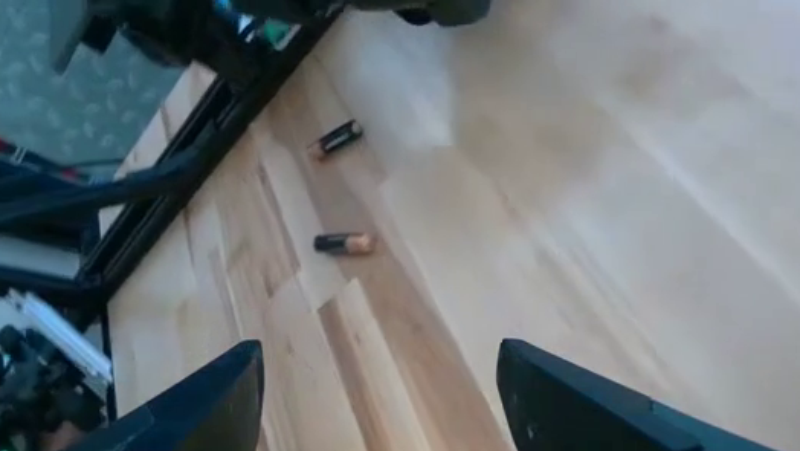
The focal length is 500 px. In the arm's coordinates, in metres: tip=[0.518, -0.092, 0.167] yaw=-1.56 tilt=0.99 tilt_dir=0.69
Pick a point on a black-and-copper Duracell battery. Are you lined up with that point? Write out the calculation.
Black-and-copper Duracell battery: pixel (347, 132)
Spot straight below the gripper: (616, 407)
Gap right in the image ≈ -0.147 m
Gap up in the image ≈ 0.212 m
Image right, in the arm's axes = (cos(yaw), sin(yaw)) = (cos(-1.56), sin(-1.56)) = (0.011, -1.000)
Image up, in the arm's axes = (-sin(yaw), cos(yaw)) = (1.000, 0.011)
Move = gap right * image right + gap up * image up = -0.147 * (0.011, -1.000) + 0.212 * (1.000, 0.011) = (0.210, 0.149) m
New position = tip + move = (0.518, -0.092) + (0.210, 0.149) = (0.728, 0.057) m
Length of the move = sqrt(0.210^2 + 0.149^2) = 0.257 m
Lined up (within 0.02 m)? 0.257 >= 0.02, so no
